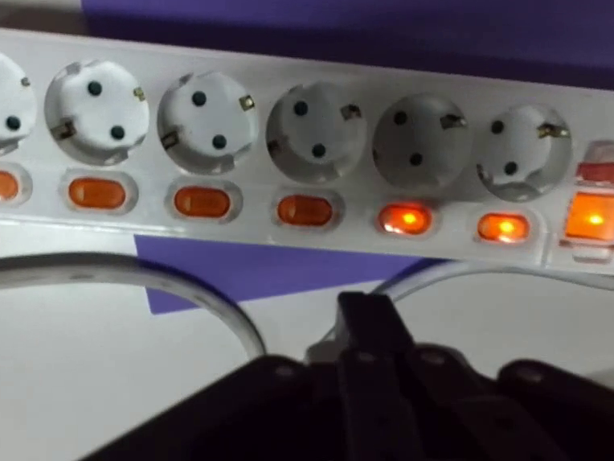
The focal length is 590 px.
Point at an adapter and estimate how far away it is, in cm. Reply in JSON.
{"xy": [263, 177], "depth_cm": 23.6}
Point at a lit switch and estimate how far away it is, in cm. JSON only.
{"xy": [403, 217], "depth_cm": 24.2}
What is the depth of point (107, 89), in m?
0.24
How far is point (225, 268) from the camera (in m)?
0.28
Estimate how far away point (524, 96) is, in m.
0.23
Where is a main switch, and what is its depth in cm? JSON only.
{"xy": [595, 217], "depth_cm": 24.6}
